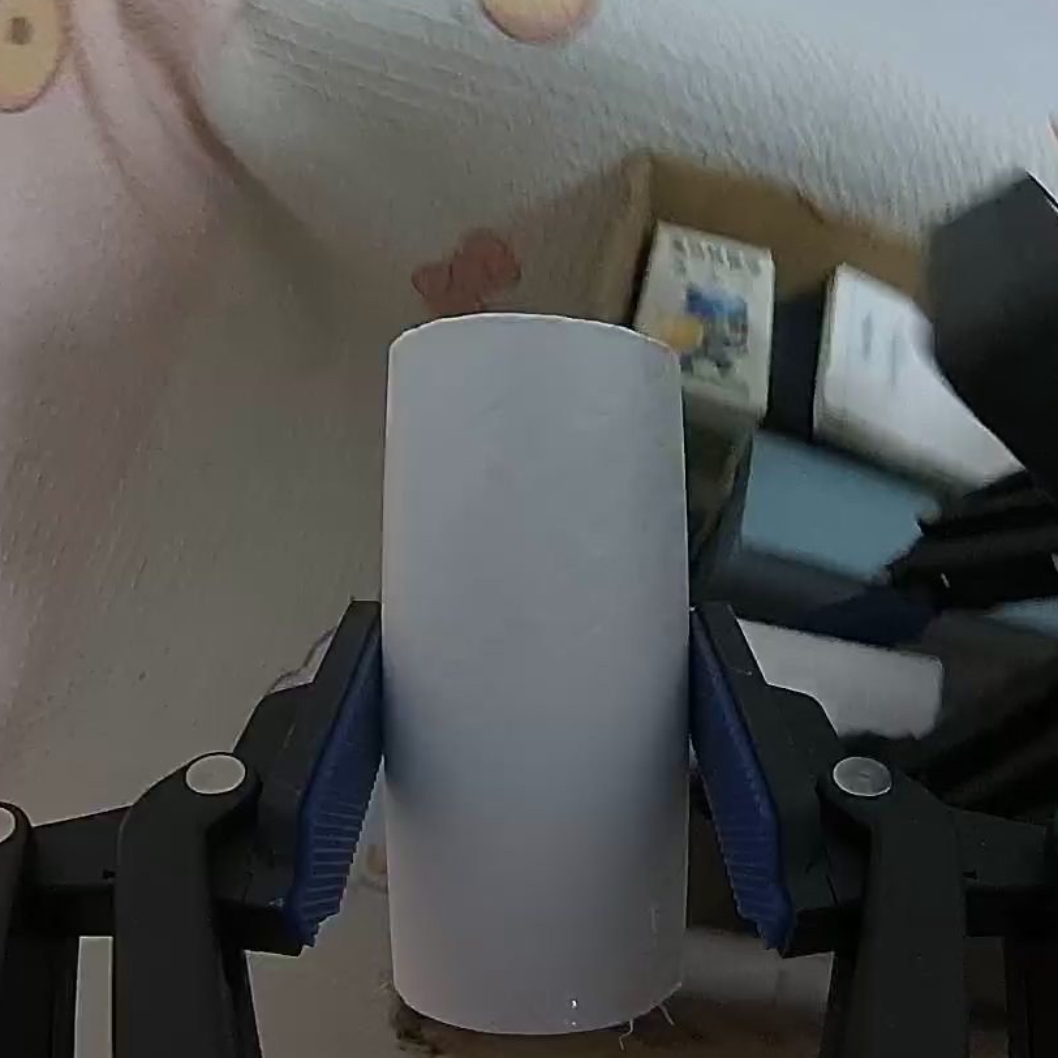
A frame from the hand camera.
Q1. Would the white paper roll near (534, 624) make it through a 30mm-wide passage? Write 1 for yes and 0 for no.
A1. 0

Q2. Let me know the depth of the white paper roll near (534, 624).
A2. 0.106m

